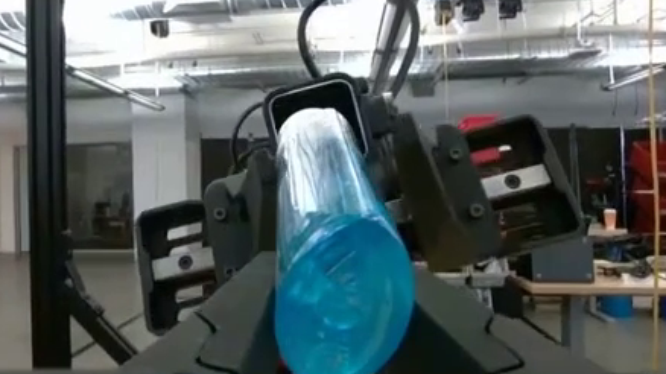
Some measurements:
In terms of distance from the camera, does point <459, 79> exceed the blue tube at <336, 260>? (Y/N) Y
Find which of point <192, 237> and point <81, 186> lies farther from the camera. point <81, 186>
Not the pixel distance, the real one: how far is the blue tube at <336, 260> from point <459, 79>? 5.03 metres
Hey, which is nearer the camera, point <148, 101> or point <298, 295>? point <298, 295>
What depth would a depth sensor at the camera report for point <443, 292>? 0.09 metres
